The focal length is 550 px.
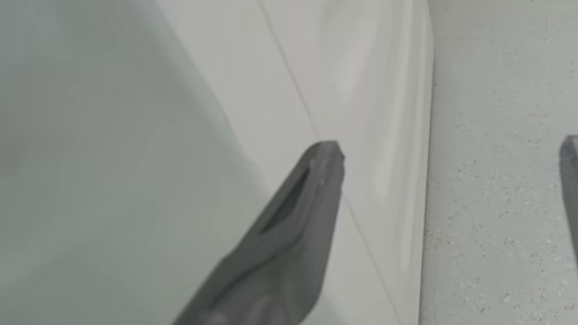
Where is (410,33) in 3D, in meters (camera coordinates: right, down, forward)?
(0.117, -0.129, 0.541)

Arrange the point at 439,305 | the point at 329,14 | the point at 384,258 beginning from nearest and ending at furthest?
1. the point at 329,14
2. the point at 384,258
3. the point at 439,305

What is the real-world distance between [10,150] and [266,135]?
0.079 metres

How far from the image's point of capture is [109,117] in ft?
0.601

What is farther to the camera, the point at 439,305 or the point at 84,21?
the point at 439,305

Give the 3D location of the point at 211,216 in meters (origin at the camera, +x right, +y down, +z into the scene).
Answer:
(-0.027, 0.019, 0.221)

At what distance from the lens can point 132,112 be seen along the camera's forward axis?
18.0 cm

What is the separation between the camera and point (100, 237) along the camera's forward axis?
0.802 feet

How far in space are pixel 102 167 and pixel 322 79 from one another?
109 mm

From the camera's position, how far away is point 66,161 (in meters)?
0.206

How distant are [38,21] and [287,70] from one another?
0.097m

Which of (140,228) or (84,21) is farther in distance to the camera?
(140,228)

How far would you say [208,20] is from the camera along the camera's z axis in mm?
177

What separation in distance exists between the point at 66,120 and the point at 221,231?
2.71 inches

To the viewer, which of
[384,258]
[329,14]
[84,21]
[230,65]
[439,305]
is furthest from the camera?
[439,305]

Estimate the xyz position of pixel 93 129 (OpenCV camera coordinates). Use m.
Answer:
(-0.058, -0.011, 0.190)

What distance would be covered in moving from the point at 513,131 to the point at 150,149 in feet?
1.622

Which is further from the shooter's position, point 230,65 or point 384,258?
point 384,258

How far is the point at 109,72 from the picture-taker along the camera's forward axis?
0.168 meters

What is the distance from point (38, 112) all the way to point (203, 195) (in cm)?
5.6

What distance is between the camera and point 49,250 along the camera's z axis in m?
0.259

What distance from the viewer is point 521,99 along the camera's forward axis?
0.614m

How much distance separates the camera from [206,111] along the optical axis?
0.588 feet
